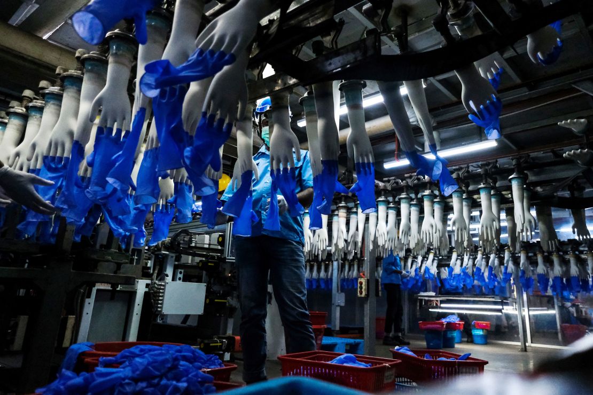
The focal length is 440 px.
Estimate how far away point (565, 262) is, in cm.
501.7
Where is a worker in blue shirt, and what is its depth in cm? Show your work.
Pixel: (273, 262)
Endpoints: (265, 378), (268, 99)
Apparent span = sqrt((268 - 265)^2 + (378 - 99)^2) = 279 px
Physical span: about 145.1 cm
Depth = focal length * physical span / apparent span = 440 * 145.1 / 279 = 228.8 cm
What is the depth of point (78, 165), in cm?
163.5
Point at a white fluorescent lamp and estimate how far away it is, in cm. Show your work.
Pixel: (446, 152)
Endpoints: (383, 167), (497, 143)
Apparent span = sqrt((497 - 383)^2 + (167 - 143)^2) = 116 px
Physical span: about 127.6 cm
Depth = focal length * physical span / apparent span = 440 * 127.6 / 116 = 484.0 cm
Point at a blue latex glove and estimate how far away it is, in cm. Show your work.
Pixel: (182, 72)
Endpoints: (140, 84), (233, 55)
Apparent span = sqrt((233 - 140)^2 + (84 - 55)^2) = 97 px
Physical span: about 23.3 cm
Depth = focal length * physical span / apparent span = 440 * 23.3 / 97 = 105.7 cm
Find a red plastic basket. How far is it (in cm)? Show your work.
Pixel: (435, 366)
Endpoints: (395, 366), (486, 363)
Apparent span = sqrt((486 - 395)^2 + (366 - 363)^2) = 91 px
Physical span: about 46.0 cm
Depth = focal length * physical span / apparent span = 440 * 46.0 / 91 = 222.4 cm
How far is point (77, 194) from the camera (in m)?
1.654
